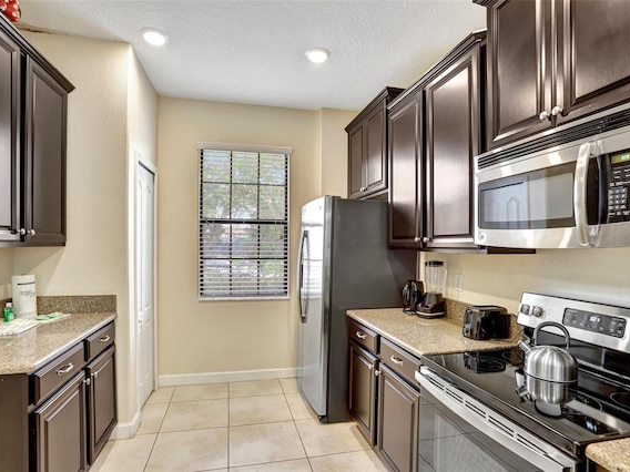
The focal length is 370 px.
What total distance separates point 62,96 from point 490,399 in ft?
9.89

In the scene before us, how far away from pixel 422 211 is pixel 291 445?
187cm

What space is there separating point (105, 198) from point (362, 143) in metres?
2.15

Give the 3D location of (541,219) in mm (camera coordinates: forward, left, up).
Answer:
(1436, -876, 62)

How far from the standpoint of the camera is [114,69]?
263 cm

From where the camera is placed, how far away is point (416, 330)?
224cm

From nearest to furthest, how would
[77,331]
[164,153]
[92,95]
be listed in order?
[77,331] → [92,95] → [164,153]

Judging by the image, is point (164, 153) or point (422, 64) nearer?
point (422, 64)

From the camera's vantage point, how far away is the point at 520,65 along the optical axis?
1.57m

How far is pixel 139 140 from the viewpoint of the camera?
2933 millimetres

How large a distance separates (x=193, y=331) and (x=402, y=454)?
7.78ft

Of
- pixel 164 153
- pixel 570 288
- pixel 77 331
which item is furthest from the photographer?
pixel 164 153

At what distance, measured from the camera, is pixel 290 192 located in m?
3.90

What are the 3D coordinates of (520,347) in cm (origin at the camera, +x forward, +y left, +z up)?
(169, -93, -51)

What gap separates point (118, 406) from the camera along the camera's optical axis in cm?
267

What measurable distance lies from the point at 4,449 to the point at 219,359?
7.38ft

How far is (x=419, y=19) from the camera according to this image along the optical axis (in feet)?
7.63

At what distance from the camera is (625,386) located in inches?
53.4

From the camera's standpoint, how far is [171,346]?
3642 millimetres

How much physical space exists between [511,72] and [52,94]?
264 centimetres

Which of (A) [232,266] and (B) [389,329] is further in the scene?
(A) [232,266]

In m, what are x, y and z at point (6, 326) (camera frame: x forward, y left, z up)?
(2.09, 1.75, -0.51)

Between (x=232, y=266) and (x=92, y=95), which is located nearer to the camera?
(x=92, y=95)
